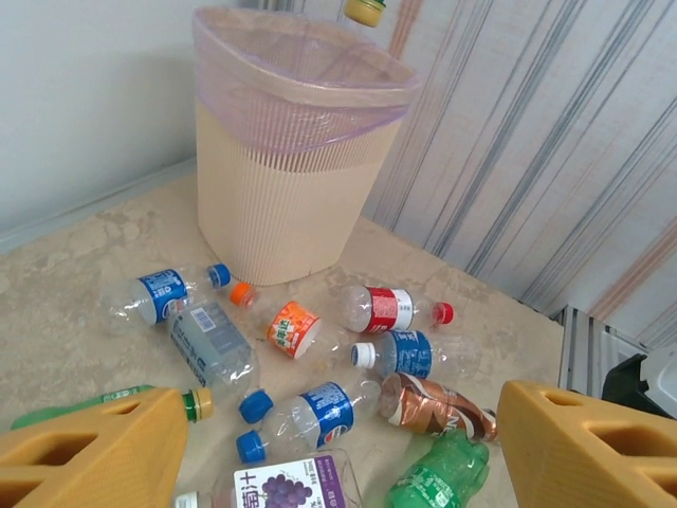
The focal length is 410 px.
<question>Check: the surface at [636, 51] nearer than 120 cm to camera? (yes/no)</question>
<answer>Yes</answer>
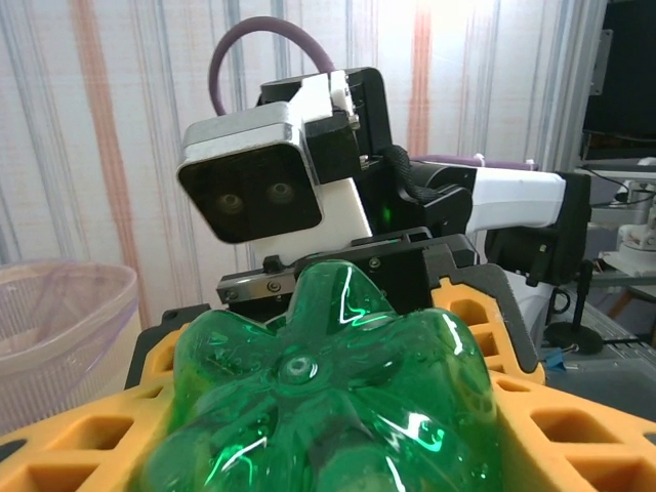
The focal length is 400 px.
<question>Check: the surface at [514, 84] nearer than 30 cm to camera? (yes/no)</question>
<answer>No</answer>
